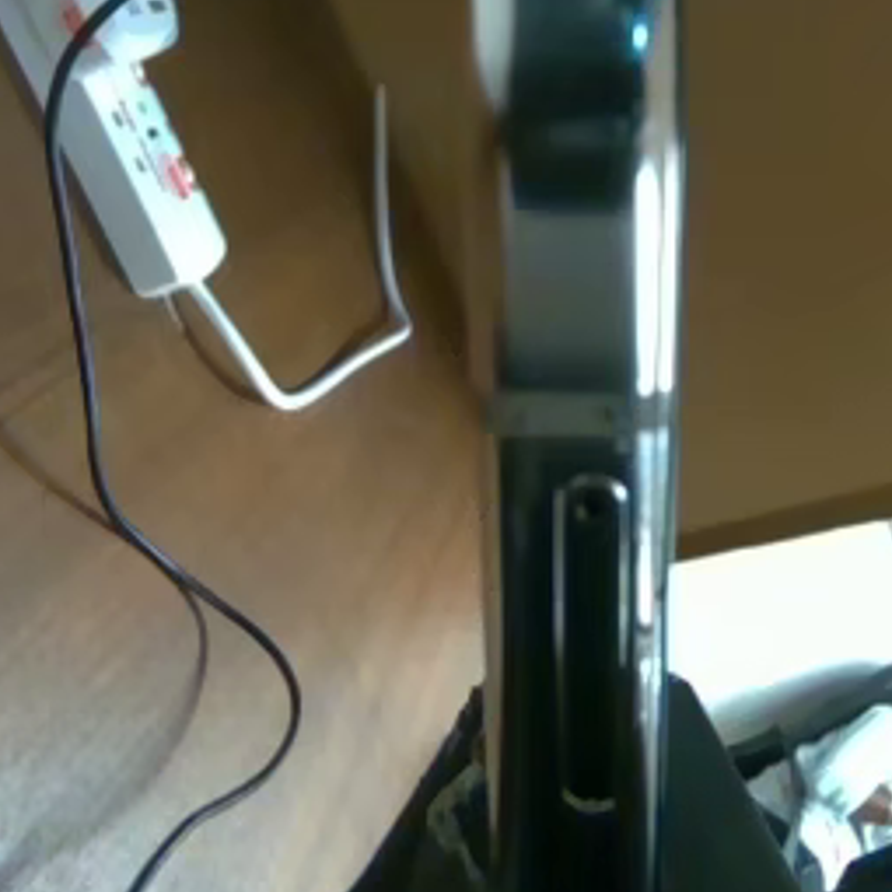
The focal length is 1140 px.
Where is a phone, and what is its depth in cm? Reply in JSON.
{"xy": [578, 246], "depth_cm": 6.0}
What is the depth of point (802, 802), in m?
2.087
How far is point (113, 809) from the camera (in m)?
0.415
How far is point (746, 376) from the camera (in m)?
0.922
